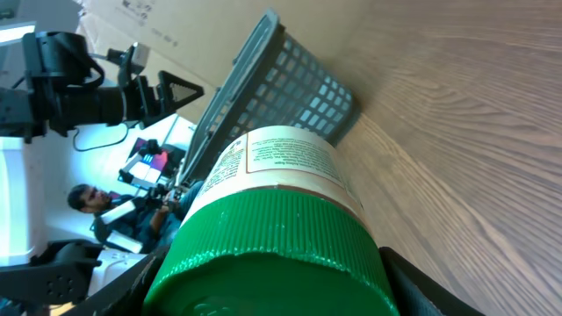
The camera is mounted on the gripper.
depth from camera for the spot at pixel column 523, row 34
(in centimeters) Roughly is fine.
41
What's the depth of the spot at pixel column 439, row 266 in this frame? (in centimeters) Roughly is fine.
36
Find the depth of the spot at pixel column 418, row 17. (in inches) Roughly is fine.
25
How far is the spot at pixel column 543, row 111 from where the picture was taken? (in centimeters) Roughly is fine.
34
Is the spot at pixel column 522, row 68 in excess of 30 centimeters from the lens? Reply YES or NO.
YES
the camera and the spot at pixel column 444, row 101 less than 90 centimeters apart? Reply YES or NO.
YES
